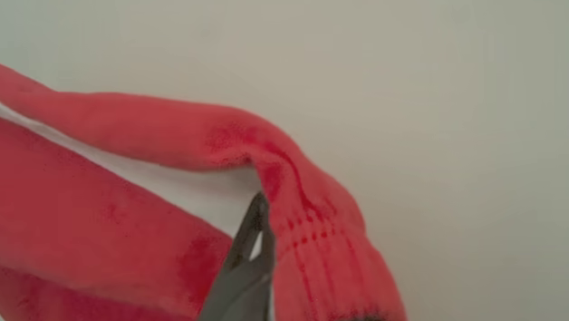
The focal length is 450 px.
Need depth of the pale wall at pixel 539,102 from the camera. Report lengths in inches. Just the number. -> 8.4
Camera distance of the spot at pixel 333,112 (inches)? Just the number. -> 10.5
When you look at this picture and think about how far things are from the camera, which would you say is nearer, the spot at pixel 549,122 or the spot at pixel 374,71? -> spot at pixel 549,122
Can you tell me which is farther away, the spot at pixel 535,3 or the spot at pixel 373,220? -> spot at pixel 373,220
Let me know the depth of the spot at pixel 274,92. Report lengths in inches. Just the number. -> 11.2
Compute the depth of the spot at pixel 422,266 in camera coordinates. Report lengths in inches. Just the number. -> 10.3
